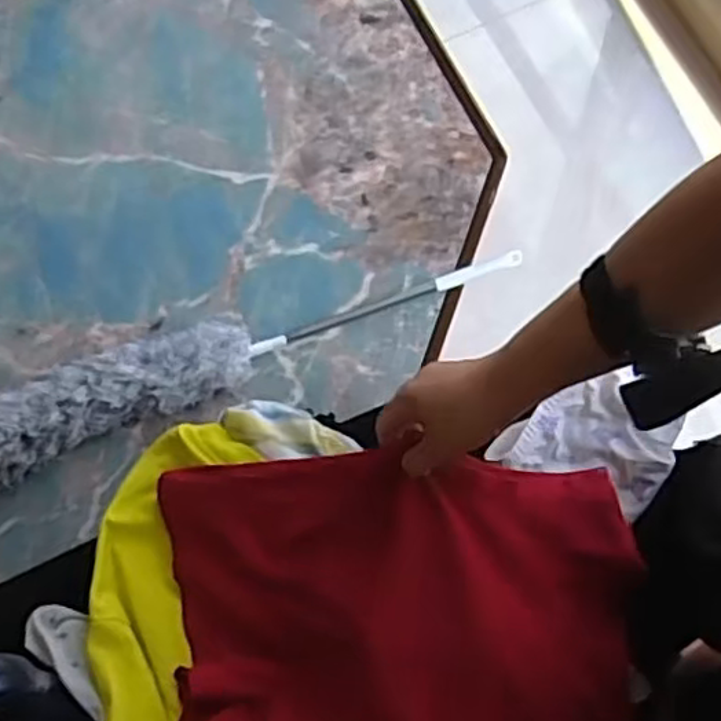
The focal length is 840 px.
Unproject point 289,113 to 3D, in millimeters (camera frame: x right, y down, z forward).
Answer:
(-99, -355, 1246)

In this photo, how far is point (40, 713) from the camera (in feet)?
2.135

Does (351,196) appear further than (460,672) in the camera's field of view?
Yes

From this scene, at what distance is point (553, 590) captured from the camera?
64.6 centimetres

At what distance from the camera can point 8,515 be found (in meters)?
1.119

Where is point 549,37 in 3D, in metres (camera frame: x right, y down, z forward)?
(0.397, -0.671, 1.764)

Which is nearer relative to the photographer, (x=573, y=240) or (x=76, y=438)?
(x=76, y=438)

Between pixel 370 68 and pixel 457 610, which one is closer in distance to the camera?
pixel 457 610

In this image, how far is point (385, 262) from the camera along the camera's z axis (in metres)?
1.171

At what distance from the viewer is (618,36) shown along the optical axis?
1.707 metres

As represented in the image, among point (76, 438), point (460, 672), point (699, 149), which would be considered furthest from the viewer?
point (699, 149)

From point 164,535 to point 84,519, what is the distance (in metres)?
0.437

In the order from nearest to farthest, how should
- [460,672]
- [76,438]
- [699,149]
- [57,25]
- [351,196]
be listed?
1. [460,672]
2. [76,438]
3. [351,196]
4. [57,25]
5. [699,149]

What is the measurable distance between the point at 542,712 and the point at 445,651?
0.089m

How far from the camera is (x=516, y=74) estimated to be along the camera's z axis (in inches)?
70.26

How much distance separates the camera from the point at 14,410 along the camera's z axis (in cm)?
106.5

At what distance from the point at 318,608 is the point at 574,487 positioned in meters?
0.222

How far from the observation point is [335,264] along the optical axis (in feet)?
3.867

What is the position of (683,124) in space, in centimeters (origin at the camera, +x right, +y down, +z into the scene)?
(63.7, -46.4, 163.5)

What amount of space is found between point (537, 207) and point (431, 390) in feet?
3.895

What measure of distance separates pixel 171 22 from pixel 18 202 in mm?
355

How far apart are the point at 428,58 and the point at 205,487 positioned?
827 mm

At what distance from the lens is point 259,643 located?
0.643 meters
